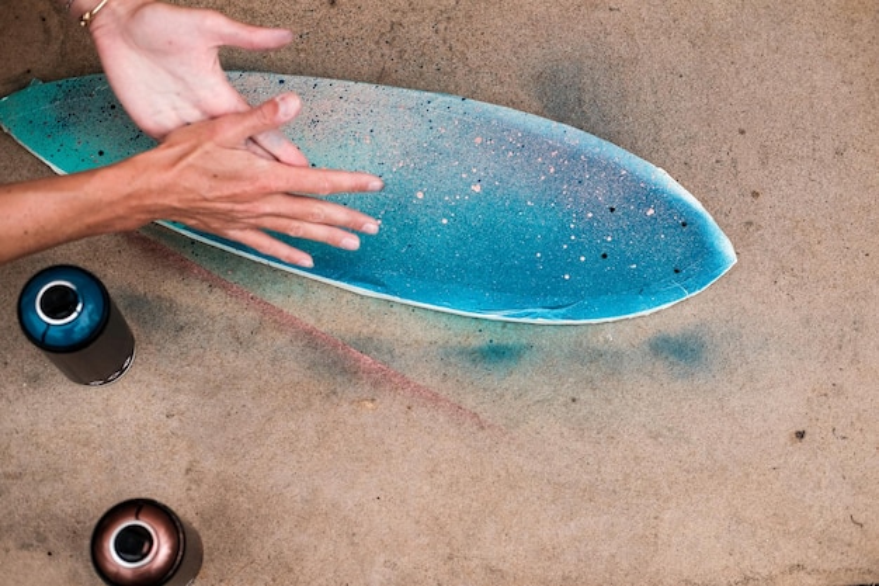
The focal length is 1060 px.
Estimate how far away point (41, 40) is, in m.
0.98
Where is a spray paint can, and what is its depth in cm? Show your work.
Position in the image: (76, 325)
Endpoints: (34, 276), (121, 375)
Size in the image = sqrt((121 - 34)^2 + (375 - 276)^2) = 132 px
Real size ≈ 9.8 cm
Depth = focal length * real size / size in the image = 1060 * 9.8 / 132 = 78.7 cm
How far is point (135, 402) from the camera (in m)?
0.93
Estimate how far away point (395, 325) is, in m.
0.95
